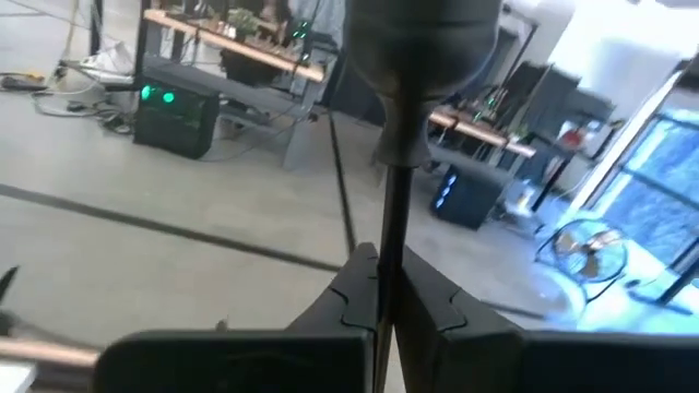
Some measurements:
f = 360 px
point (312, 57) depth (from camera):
245 cm.
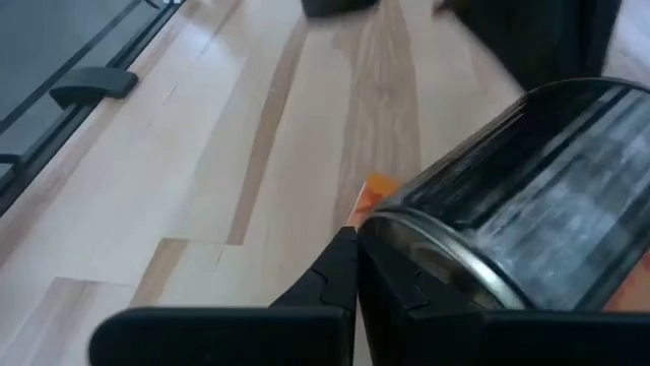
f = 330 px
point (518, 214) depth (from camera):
8 cm.
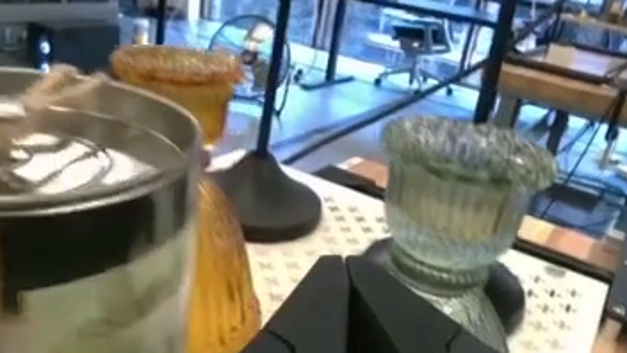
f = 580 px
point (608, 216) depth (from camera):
259 cm.
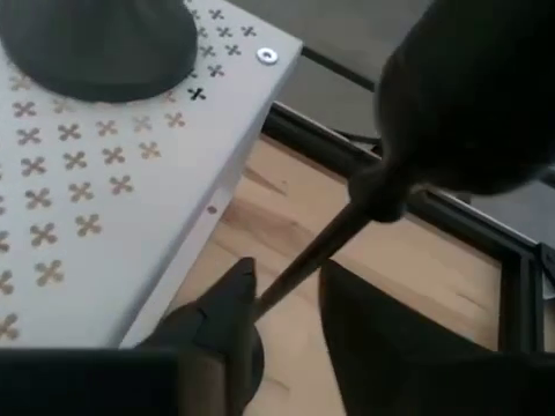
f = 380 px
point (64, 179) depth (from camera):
11 cm.
